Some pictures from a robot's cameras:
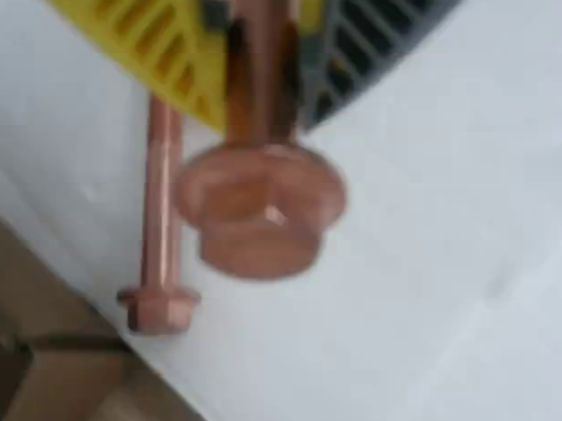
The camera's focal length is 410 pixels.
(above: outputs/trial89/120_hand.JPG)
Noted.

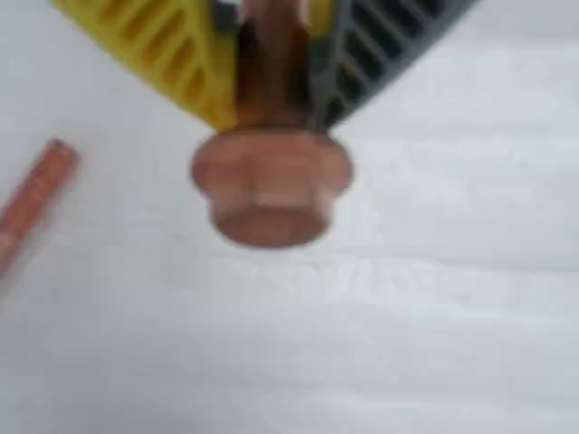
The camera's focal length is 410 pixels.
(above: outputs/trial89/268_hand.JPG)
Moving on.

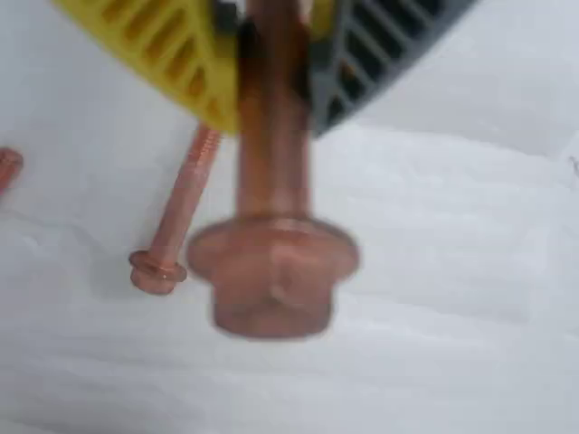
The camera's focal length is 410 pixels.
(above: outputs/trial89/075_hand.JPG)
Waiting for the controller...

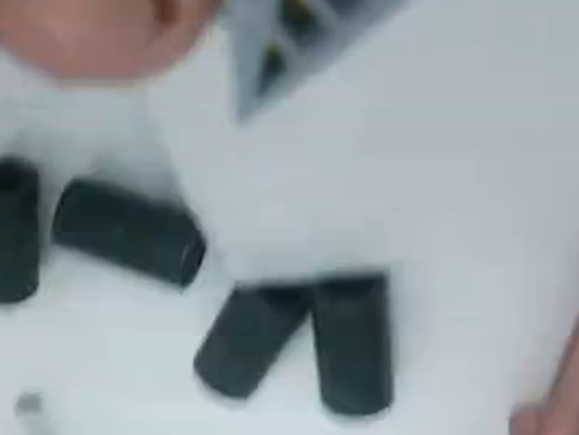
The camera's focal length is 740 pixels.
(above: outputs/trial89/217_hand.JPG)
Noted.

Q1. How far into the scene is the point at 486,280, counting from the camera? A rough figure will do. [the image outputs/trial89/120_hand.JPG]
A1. 238mm

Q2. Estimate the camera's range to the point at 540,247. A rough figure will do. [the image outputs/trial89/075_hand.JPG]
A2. 277mm

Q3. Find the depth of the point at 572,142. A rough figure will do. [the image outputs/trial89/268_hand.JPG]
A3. 230mm

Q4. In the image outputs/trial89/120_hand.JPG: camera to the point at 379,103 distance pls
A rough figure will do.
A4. 215mm

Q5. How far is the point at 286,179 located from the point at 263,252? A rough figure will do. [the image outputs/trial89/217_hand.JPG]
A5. 18mm

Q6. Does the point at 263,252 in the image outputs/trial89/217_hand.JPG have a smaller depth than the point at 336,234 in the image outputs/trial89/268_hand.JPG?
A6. yes

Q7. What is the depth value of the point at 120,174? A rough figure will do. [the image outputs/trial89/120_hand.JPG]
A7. 201mm

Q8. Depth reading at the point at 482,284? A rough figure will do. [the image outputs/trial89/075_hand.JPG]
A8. 272mm

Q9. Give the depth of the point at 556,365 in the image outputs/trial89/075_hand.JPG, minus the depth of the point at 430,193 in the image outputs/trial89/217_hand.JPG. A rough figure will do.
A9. 103mm

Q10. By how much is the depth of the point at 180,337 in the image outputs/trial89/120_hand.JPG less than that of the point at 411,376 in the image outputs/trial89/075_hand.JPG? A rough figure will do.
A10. 41mm

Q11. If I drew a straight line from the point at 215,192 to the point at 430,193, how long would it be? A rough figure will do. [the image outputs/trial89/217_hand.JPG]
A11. 42mm

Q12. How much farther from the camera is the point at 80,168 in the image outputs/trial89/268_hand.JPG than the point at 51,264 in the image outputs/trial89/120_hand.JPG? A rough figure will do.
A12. 40mm

